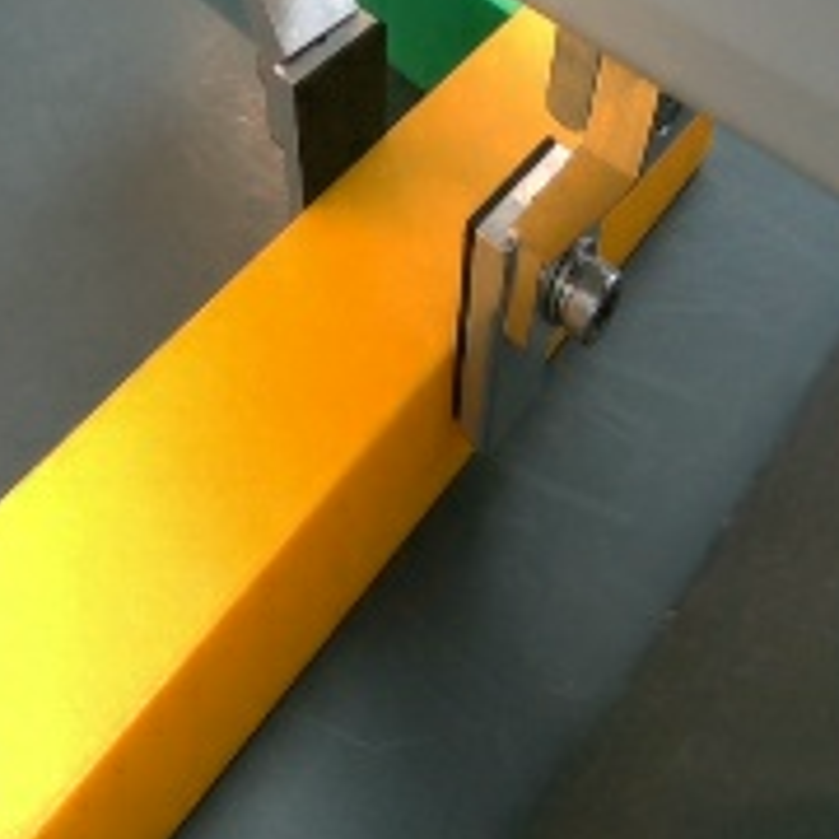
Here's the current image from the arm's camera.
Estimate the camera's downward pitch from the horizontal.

55°

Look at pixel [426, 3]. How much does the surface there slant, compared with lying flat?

87°

